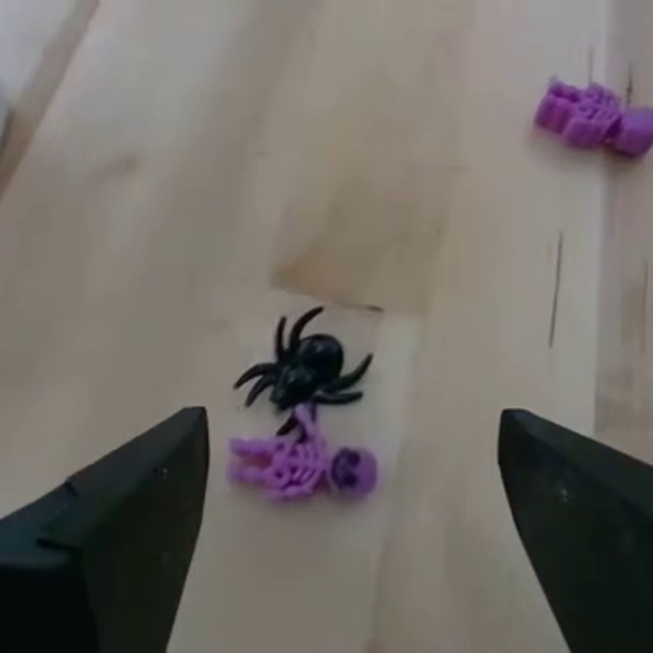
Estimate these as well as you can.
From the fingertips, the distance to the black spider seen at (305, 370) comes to 4.0 cm.
